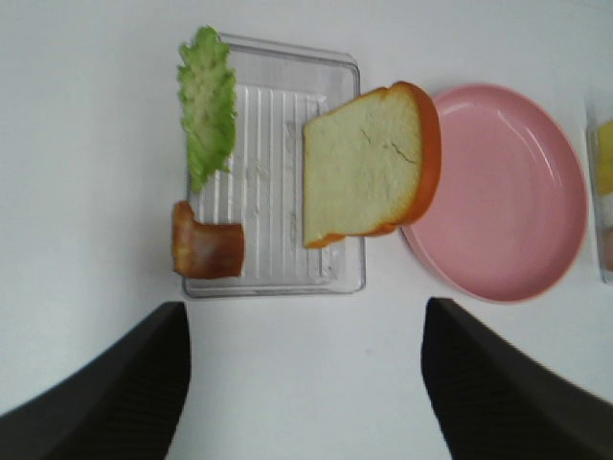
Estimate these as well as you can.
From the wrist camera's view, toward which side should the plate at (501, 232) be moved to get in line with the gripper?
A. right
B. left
B. left
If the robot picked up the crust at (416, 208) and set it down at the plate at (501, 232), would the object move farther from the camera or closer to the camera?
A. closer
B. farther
B. farther
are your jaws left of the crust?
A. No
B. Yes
B. Yes
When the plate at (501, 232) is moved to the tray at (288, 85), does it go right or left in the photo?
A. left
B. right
A. left
